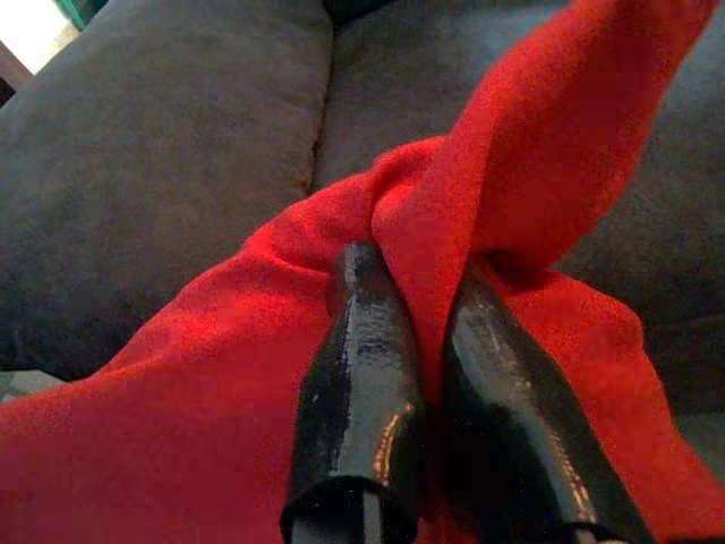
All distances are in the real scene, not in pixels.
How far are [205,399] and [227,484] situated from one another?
1.8 cm

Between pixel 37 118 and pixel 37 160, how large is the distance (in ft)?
0.201

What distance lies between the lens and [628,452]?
84mm

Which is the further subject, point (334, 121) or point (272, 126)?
point (334, 121)

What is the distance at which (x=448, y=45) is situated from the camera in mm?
470

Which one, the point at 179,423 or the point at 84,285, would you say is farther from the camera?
the point at 84,285

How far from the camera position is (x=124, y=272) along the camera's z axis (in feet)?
0.874

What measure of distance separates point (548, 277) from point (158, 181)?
0.870 feet

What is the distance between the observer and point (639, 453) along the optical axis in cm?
8.4

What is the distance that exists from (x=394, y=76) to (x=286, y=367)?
430mm

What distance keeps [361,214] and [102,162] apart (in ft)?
0.861

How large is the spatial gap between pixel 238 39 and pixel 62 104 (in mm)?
174

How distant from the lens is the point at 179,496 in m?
0.099

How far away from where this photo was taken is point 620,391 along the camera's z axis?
93 millimetres

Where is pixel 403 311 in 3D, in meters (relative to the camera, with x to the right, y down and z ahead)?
(0.006, 0.007, 0.066)

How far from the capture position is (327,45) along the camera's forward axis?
0.551 metres

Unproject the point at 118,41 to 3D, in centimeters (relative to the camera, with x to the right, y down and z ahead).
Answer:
(-22.5, -20.5, 42.4)

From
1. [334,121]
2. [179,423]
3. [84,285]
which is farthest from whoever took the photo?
[334,121]

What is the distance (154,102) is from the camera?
1.136 ft

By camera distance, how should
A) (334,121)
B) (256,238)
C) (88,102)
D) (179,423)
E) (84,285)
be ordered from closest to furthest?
(179,423)
(256,238)
(84,285)
(88,102)
(334,121)

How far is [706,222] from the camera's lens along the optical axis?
0.284 metres

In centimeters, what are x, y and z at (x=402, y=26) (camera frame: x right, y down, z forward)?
(5.0, -28.5, 55.3)

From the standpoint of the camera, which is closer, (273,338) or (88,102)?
(273,338)
